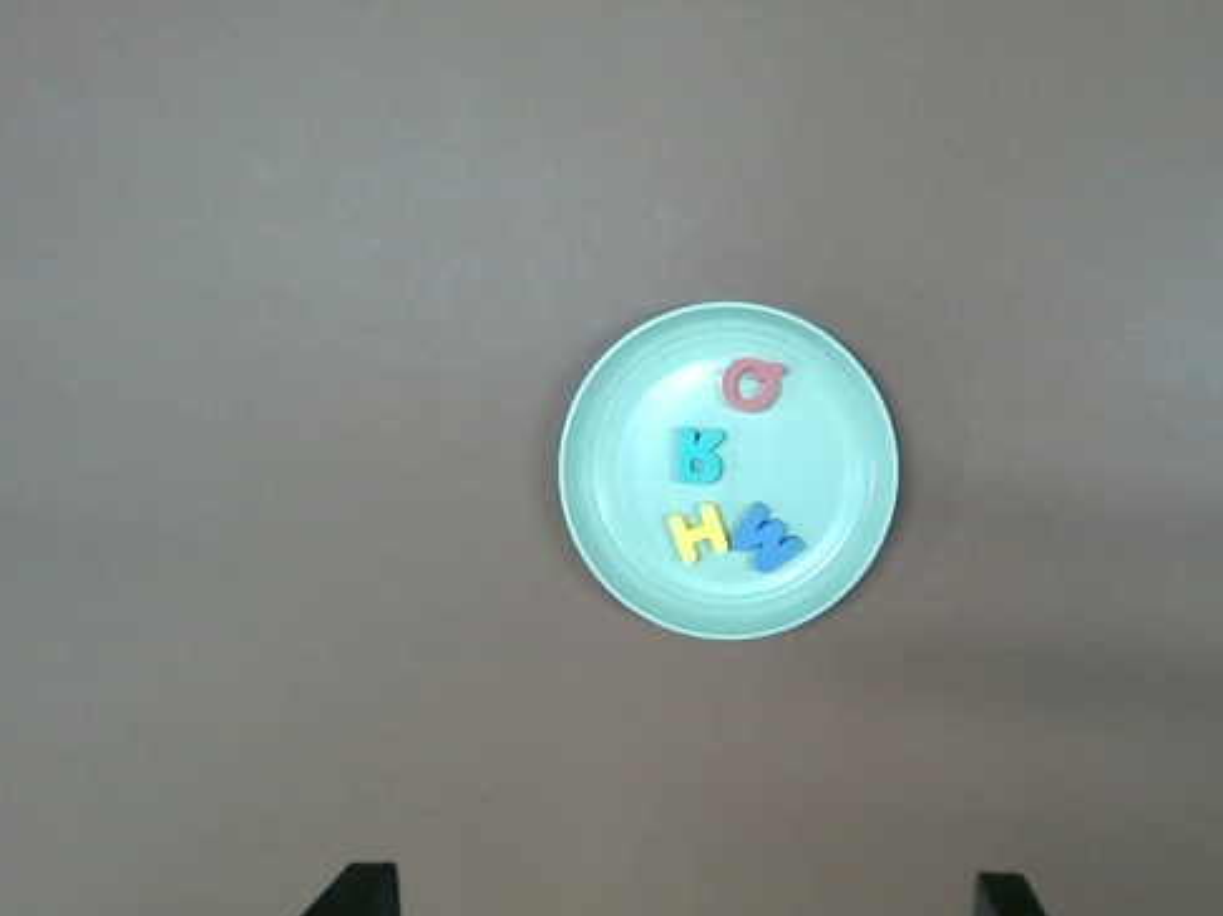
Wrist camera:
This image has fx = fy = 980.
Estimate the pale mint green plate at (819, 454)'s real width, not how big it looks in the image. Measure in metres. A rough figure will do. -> That'd be about 0.20 metres.
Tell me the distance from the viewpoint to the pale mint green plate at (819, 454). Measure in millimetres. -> The camera is 590 millimetres from the pale mint green plate at (819, 454).
